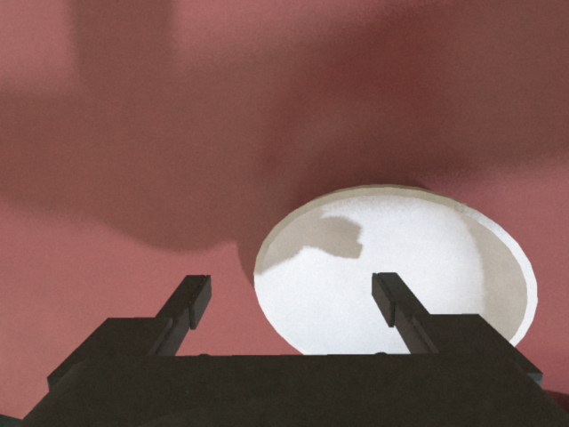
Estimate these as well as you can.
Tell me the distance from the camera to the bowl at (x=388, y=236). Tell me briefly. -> Approximately 16.7cm.
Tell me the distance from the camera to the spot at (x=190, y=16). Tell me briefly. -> Approximately 13.8cm.
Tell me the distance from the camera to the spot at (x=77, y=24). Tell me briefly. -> Approximately 15.0cm.
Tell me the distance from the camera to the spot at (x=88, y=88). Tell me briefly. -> Approximately 16.5cm.
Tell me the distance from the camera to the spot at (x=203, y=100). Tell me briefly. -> Approximately 15.5cm.
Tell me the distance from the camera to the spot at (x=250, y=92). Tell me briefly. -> Approximately 14.9cm.
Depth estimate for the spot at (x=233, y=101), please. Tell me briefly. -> Roughly 15.3cm.
